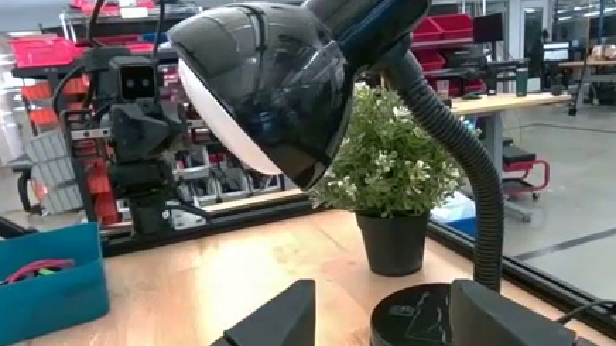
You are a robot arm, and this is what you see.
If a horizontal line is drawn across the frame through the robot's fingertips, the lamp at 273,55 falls above it.
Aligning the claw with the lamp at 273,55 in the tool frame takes 4.7 cm to the left and 5.1 cm up.
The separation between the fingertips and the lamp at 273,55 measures 18.9 cm.
